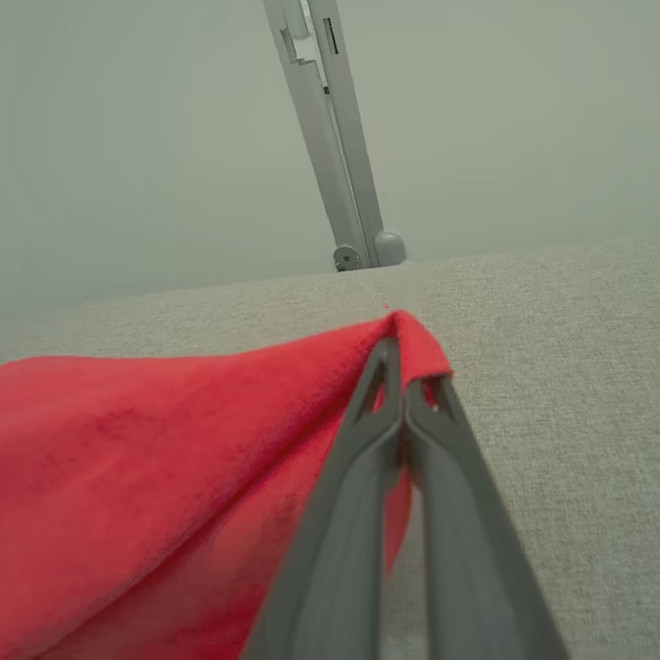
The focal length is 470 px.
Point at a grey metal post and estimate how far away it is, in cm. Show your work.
Position in the image: (336, 124)
Opposite edges: (299, 125), (359, 109)
Apparent span = sqrt((359 - 299)^2 + (125 - 109)^2) = 62 px
True span: about 7.2 cm
Depth = focal length * true span / apparent span = 470 * 7.2 / 62 = 54.6 cm
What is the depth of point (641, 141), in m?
0.535
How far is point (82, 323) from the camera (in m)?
0.355
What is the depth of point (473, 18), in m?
0.481
